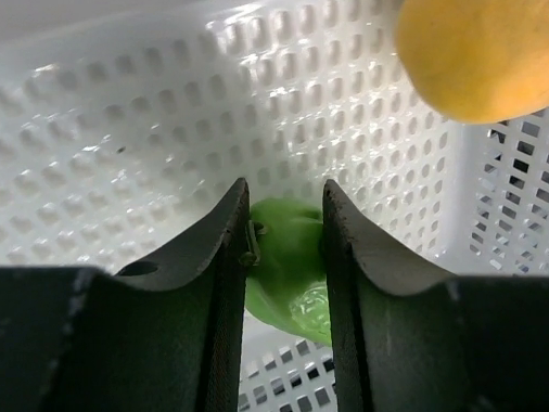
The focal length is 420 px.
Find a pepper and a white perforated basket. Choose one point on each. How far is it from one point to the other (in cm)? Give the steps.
Pepper: at (286, 296), depth ≈ 13.1 cm
White perforated basket: at (93, 138), depth ≈ 15.4 cm
Gap in the image plane ≈ 8.7 cm
Depth gap = 15.4 − 13.1 = 2.3 cm
Total distance = √(gap in the image plane² + depth gap²) = √(8.7² + 2.3²) = 9.0 cm
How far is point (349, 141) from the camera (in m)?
0.20
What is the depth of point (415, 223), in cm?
24.3
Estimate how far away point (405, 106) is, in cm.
19.5
